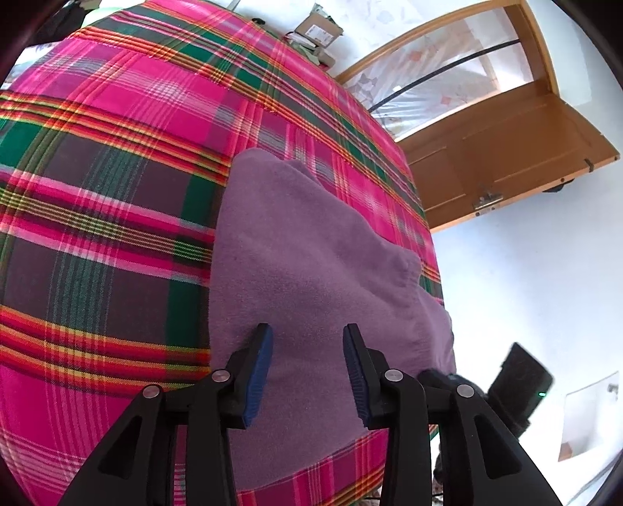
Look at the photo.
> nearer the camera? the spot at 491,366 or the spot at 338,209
The spot at 338,209.
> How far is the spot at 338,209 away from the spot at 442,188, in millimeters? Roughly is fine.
1362 mm.
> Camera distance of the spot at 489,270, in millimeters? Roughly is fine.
1103 mm.
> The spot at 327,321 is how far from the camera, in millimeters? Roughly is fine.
160 mm.
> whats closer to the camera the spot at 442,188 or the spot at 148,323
The spot at 148,323.
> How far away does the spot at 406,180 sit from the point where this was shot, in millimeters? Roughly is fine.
545 mm.
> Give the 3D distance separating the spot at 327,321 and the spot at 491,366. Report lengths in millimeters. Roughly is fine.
1366 mm.
